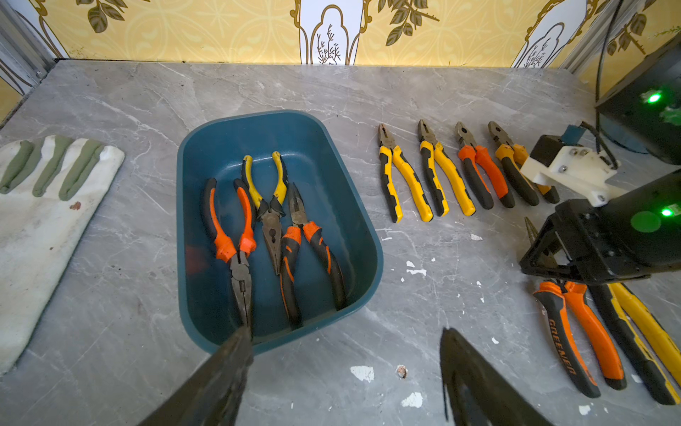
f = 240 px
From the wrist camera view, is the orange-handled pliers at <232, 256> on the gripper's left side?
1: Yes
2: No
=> 1: Yes
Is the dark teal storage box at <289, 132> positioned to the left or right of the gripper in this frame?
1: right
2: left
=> 2: left
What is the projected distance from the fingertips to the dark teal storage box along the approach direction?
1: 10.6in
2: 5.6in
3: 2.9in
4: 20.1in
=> 1: 10.6in
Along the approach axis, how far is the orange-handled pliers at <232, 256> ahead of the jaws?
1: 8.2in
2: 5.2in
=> 2: 5.2in
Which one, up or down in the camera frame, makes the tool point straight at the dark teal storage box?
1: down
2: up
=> 2: up
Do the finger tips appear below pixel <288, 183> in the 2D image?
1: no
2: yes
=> 2: yes
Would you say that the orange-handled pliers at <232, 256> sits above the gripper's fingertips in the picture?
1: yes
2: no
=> 1: yes
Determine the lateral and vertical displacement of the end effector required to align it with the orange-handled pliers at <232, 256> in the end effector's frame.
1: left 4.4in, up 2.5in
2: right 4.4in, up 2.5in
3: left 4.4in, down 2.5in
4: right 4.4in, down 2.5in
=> 3: left 4.4in, down 2.5in
